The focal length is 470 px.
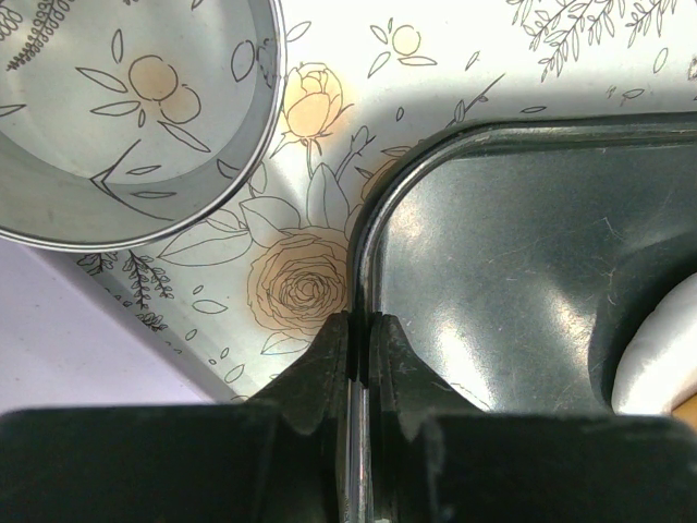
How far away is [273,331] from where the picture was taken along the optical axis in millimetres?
154

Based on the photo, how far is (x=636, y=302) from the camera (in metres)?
0.188

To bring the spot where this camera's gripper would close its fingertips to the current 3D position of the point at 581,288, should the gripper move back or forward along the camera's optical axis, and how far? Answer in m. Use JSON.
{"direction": "forward", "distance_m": 0.028}

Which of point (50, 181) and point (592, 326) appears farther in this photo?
point (592, 326)

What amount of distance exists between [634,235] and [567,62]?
74mm

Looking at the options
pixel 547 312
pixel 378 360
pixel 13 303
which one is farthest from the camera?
pixel 547 312

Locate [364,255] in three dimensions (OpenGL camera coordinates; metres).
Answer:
(0.005, 0.002, -0.143)

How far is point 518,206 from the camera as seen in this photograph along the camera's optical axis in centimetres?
15.3

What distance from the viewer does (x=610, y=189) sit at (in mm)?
158

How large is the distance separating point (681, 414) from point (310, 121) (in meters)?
0.207

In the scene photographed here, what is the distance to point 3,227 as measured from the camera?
88mm

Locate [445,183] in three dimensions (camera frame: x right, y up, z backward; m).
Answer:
(0.030, 0.024, -0.144)

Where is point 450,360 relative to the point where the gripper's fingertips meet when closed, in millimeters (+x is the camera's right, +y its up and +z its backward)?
(34, -18, -29)

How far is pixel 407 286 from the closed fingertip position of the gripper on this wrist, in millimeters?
21

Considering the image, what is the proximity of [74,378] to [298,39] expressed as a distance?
0.385ft

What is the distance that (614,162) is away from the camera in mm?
154

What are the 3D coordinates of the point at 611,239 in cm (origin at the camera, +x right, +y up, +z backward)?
(9.8, 0.8, -16.9)

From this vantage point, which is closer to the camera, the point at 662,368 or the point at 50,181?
the point at 50,181

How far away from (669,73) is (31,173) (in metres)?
0.187

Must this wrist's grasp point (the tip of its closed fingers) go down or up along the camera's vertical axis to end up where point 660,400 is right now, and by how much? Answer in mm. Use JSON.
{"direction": "down", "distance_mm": 41}

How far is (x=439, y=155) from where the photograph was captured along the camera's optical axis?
0.135 metres

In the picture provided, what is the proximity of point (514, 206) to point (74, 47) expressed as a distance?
128 mm

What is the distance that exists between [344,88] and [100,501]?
0.372 feet

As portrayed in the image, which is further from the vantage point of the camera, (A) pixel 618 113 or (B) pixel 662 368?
(B) pixel 662 368

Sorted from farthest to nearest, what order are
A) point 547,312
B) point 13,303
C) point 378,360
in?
point 547,312
point 13,303
point 378,360

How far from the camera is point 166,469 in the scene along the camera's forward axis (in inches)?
1.24

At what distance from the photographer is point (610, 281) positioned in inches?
7.05
